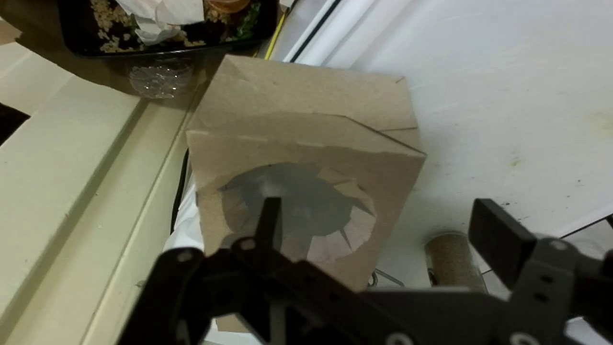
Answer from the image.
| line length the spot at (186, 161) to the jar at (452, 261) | 36 cm. |
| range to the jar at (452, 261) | 29 cm. |
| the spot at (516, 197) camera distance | 28 cm. |
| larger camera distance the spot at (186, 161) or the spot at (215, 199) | The spot at (186, 161). |
